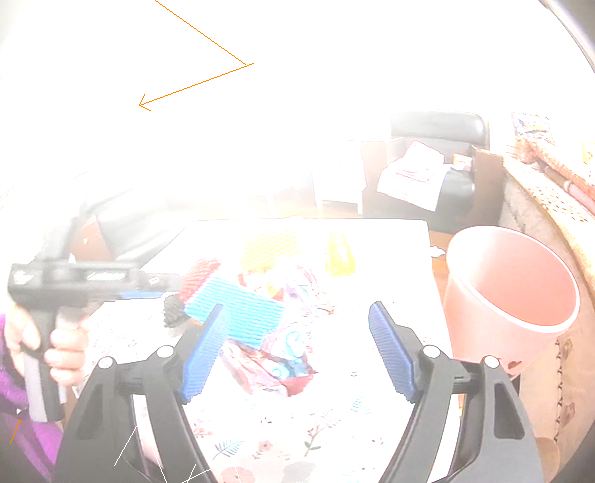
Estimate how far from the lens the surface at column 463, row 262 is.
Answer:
about 0.9 ft
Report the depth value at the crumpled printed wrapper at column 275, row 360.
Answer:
about 0.6 ft
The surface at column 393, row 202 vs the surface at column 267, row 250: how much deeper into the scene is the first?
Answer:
about 3.5 ft
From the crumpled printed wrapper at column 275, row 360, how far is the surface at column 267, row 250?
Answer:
about 0.5 ft
